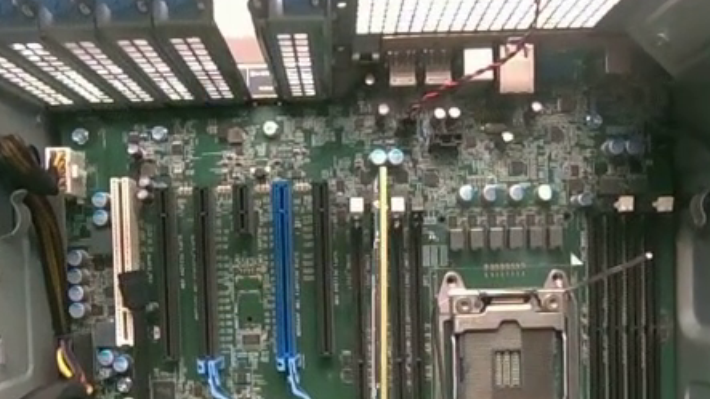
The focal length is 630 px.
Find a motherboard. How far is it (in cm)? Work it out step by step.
Position in the image: (526, 237)
Endpoints: (97, 365), (672, 320)
Size in pixels = sqrt((672 - 97)**2 + (365 - 320)**2) = 577 px
Physical size ~ 30.6 cm
Depth = focal length * physical size / size in pixels = 630 * 30.6 / 577 = 33.4 cm
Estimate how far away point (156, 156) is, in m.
0.333
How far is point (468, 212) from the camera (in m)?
0.334
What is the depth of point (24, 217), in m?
0.289
